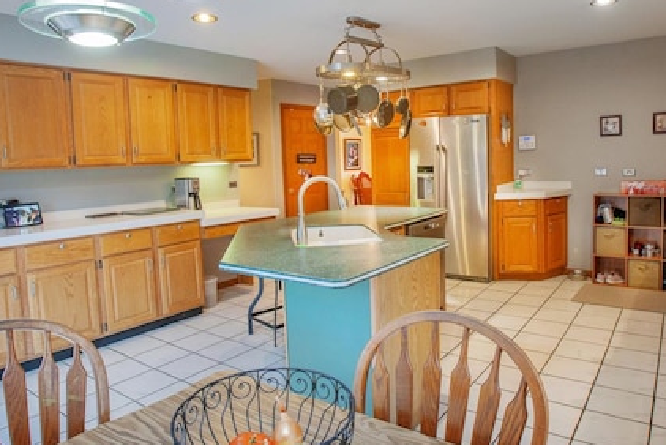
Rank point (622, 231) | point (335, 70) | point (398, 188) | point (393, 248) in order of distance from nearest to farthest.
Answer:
point (393, 248), point (335, 70), point (622, 231), point (398, 188)

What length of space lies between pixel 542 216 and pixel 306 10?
116 inches

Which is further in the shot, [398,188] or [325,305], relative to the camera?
[398,188]

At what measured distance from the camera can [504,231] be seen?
4808 millimetres

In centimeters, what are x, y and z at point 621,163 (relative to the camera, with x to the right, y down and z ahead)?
(279, -57, 461)

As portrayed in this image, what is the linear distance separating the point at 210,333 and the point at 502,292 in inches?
101

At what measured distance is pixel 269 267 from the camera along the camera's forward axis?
2.11m

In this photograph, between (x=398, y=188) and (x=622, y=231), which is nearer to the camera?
(x=622, y=231)

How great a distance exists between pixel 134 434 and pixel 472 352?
2.49m

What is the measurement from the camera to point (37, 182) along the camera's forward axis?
3823 millimetres

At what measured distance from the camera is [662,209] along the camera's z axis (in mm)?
4271

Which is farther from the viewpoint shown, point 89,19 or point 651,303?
point 651,303

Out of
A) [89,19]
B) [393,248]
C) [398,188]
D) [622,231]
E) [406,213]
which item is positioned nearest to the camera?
[89,19]

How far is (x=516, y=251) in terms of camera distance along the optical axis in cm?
478

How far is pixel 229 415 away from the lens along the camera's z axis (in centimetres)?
122

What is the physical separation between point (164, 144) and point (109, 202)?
66 centimetres

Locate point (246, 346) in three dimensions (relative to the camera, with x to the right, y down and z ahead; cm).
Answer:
(-59, 86, 359)

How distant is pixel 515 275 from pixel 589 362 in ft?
6.30

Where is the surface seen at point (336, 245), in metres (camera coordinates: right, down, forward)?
(0.03, 0.11, 2.52)

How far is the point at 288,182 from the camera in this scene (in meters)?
6.22

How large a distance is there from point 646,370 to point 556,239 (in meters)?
2.21

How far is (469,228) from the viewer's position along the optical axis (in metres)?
4.90

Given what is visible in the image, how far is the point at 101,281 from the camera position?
366 cm
